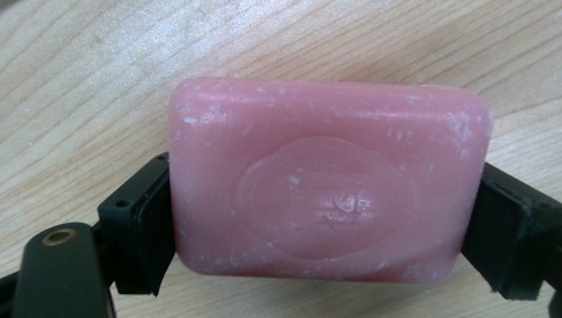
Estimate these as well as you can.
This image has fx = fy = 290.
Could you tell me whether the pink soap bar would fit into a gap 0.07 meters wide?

Yes

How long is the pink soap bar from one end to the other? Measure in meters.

0.072

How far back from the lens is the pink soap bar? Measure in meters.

0.064

